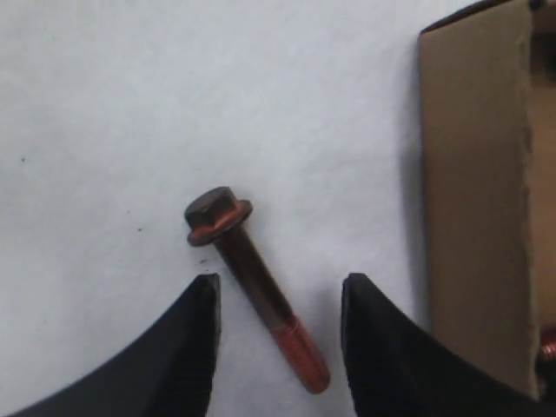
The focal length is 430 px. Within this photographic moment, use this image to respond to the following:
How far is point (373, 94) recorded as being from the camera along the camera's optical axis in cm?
13.9

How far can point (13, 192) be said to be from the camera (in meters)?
0.125

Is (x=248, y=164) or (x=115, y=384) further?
(x=248, y=164)

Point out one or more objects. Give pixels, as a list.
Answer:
- box wall [473,200]

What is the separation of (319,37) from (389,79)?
27mm

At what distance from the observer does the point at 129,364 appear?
7.4 cm

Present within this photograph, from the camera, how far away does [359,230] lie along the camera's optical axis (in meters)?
0.147

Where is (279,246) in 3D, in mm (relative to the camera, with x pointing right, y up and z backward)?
(-1, -19, -143)

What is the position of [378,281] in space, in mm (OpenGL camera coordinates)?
(34, -33, -152)

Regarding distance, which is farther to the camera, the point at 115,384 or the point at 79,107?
the point at 79,107

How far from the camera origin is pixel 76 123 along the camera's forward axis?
12.5 centimetres

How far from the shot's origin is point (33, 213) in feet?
0.417

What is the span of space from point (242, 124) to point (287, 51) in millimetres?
26

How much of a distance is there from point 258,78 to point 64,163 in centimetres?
6.3

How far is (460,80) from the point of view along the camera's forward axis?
113 millimetres

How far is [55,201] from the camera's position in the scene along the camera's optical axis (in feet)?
0.419

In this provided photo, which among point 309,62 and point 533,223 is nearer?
point 309,62

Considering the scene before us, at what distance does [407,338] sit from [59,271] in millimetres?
105
